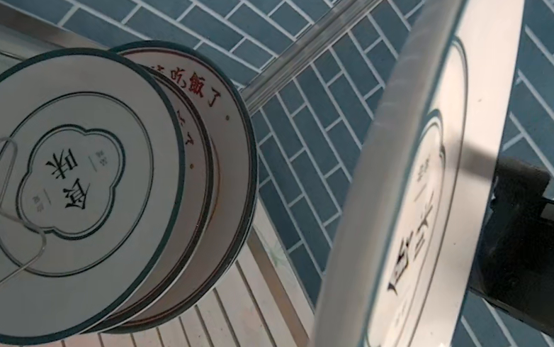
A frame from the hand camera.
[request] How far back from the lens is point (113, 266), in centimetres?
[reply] Approximately 29.6 cm
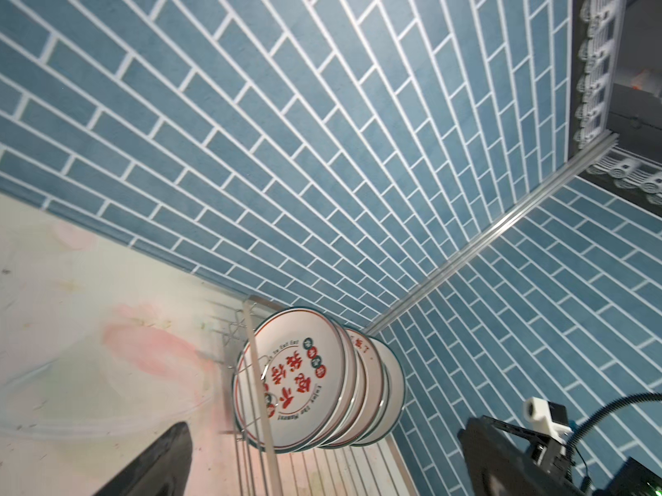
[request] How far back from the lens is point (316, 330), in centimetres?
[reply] Approximately 43.9 cm
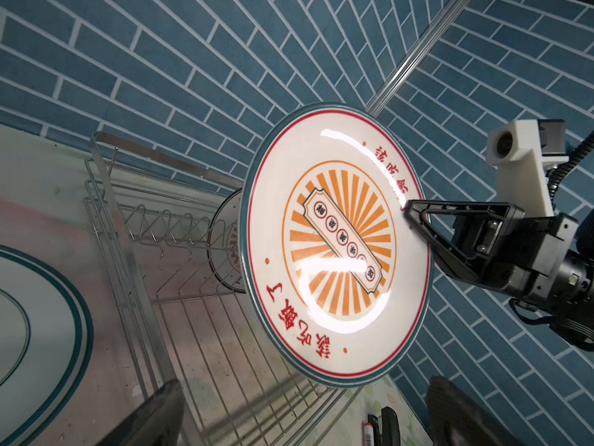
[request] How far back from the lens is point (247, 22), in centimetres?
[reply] Approximately 49.2 cm
